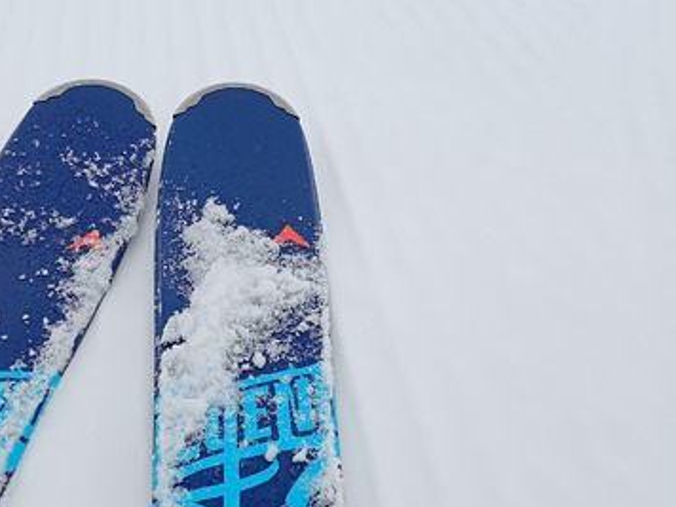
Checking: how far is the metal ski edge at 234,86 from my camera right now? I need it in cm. 78.4 cm
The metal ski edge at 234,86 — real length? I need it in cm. 10.6 cm
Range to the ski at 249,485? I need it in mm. 519 mm
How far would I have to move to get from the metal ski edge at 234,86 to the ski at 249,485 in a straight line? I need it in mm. 398 mm
